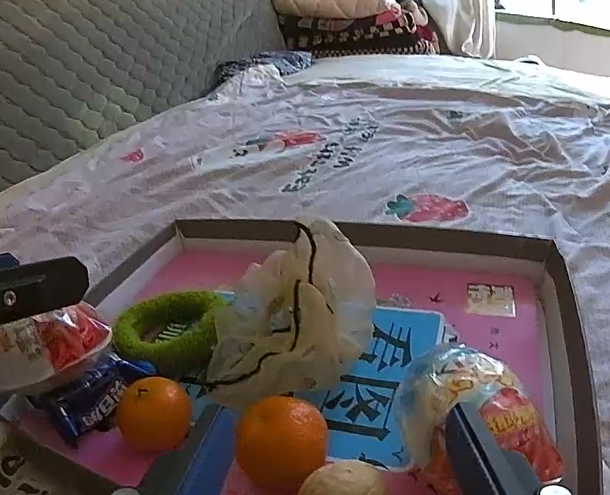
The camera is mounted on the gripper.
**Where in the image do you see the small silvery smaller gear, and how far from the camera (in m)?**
Not in view.

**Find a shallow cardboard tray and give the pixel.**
(573,341)

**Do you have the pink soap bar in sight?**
Nope.

